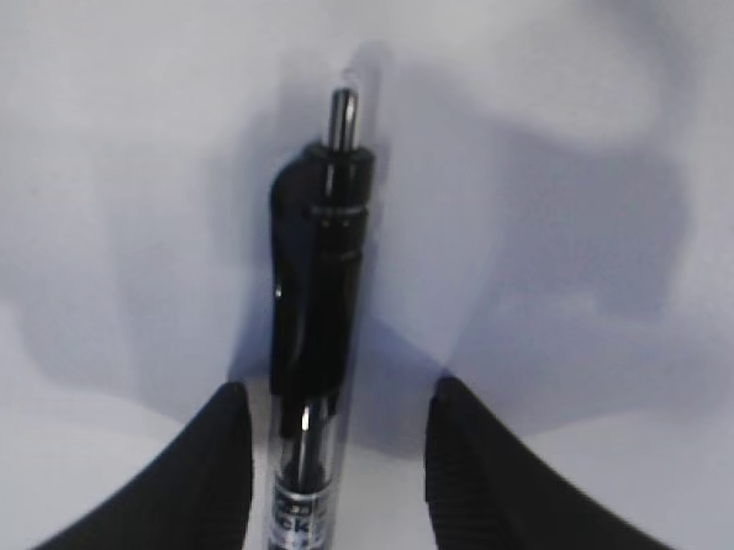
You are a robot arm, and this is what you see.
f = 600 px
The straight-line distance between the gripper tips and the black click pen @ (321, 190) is 4.9 centimetres.
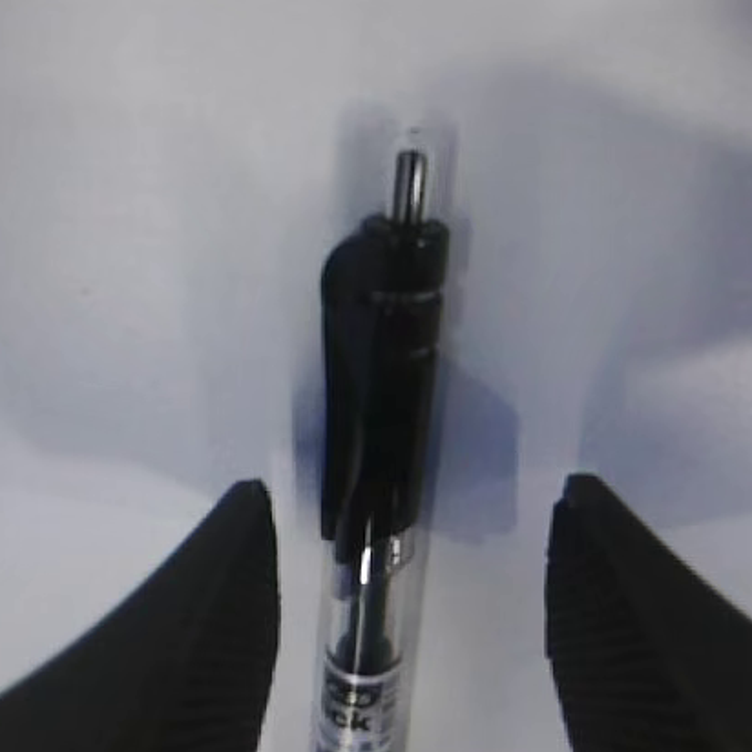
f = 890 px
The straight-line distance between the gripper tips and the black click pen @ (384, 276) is 3.2 centimetres.
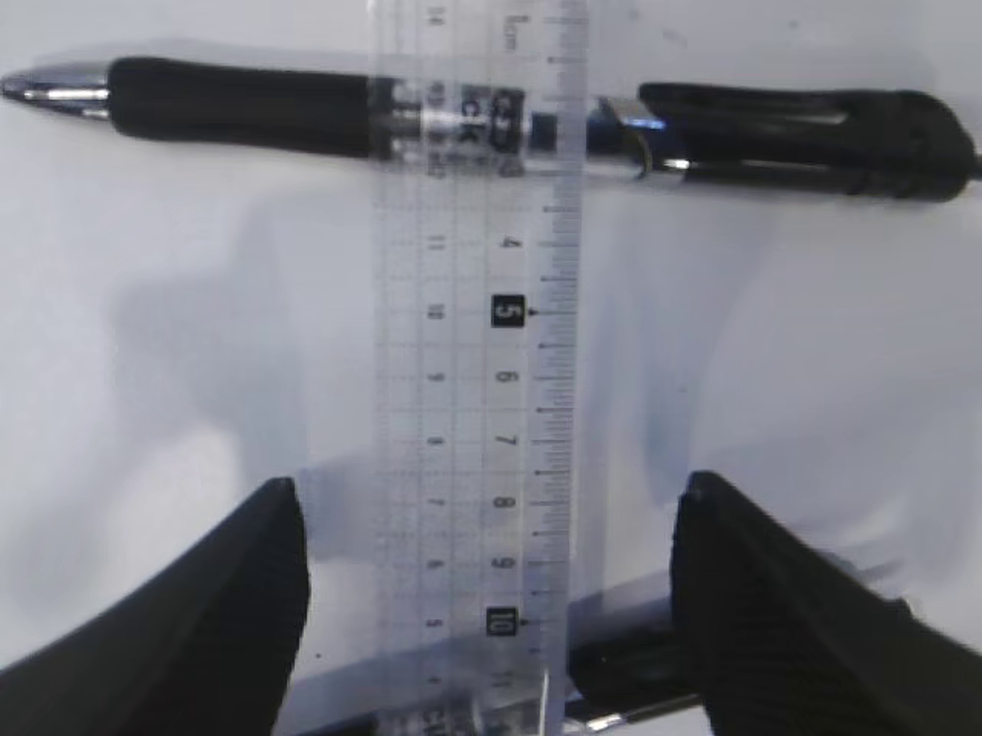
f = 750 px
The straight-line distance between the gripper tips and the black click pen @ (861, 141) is 7.8 centimetres.
